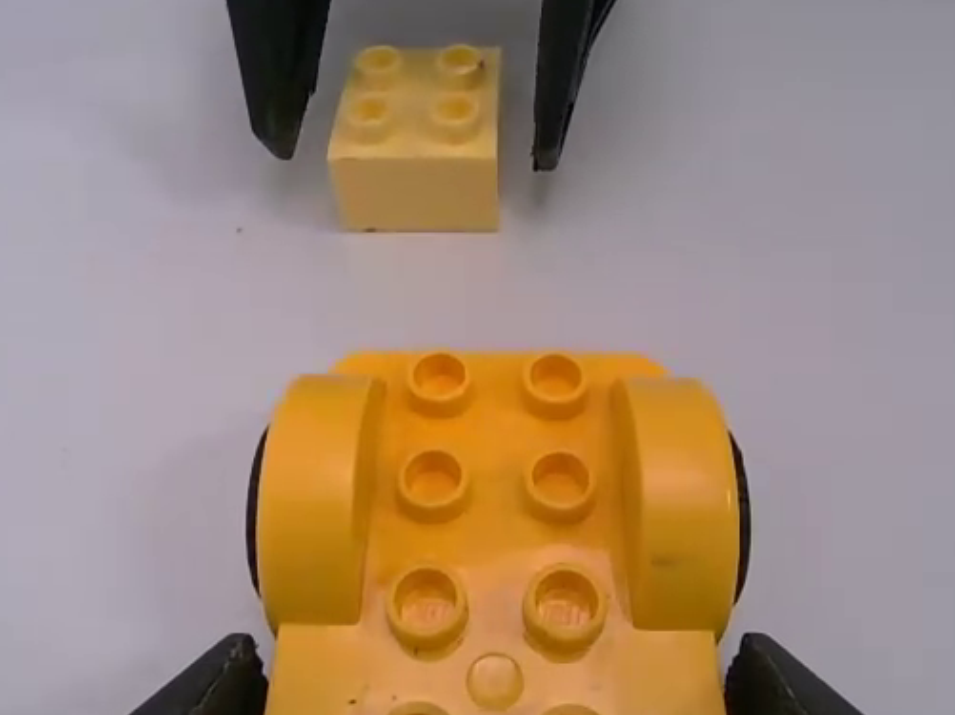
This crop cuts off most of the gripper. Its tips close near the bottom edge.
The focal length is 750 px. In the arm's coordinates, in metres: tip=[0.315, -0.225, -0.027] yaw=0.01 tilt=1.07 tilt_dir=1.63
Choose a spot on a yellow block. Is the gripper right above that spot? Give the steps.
Yellow block: at (416, 126)
Where the gripper would land: (485, 681)
Offset right in the image ~ -0.012 m
Offset up in the image ~ 0.099 m
Image right, in the arm's axes = (cos(yaw), sin(yaw)) = (cos(0.01), sin(0.01)) = (1.000, 0.010)
Image up, in the arm's axes = (-sin(yaw), cos(yaw)) = (-0.010, 1.000)
Move = offset right * image right + offset up * image up = -0.012 * (1.000, 0.010) + 0.099 * (-0.010, 1.000) = (-0.013, 0.099) m
Goal = tip + move = (0.315, -0.225) + (-0.013, 0.099) = (0.302, -0.126) m
Distance to move = sqrt((-0.013)**2 + 0.099**2) = 0.100 m
Lined up (within 0.02 m)? 0.100 >= 0.02, so no
